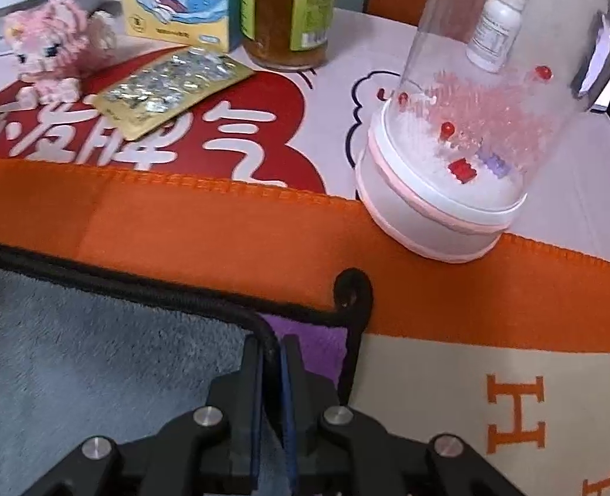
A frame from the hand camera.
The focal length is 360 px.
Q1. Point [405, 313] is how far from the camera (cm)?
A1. It's 18.0 cm away.

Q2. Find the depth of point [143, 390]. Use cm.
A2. That's 13.0 cm.

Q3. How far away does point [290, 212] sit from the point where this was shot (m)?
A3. It's roughly 0.201 m from the lens.

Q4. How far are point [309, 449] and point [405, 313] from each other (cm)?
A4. That's roughly 12.2 cm.

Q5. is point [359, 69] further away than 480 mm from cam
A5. Nope

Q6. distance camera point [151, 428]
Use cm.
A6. It's 12.4 cm away.

